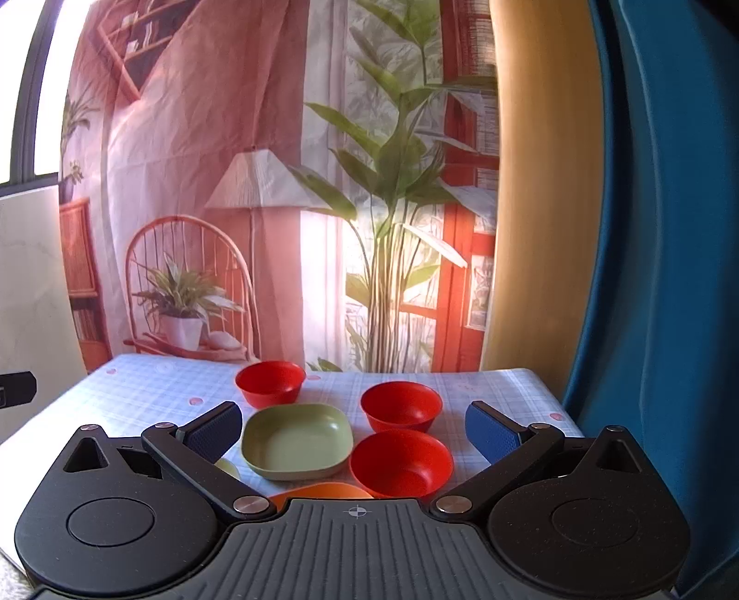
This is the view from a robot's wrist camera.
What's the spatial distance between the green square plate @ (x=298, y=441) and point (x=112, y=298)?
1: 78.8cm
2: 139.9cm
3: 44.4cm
1
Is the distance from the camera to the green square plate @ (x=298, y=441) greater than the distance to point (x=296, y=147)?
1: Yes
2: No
2
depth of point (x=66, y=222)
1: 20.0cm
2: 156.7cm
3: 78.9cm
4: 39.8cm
3
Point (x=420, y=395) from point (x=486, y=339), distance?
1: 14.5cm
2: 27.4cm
2
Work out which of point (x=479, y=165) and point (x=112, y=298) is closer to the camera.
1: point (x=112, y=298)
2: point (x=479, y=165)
2
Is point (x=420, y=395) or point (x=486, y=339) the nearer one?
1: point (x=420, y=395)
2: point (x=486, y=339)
1
